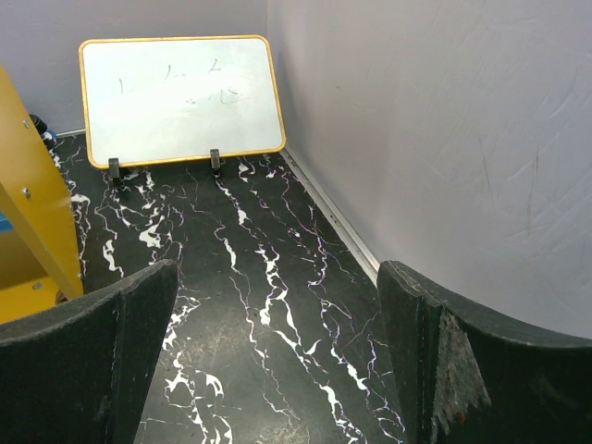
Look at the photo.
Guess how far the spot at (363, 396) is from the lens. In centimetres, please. ~36.0cm.
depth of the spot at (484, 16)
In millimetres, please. ~260mm.
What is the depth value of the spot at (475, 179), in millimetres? ~315mm.
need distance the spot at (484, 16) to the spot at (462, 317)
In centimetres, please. ~26.5cm.
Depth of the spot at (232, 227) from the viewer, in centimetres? ~50.2cm.
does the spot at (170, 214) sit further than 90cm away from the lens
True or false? False.
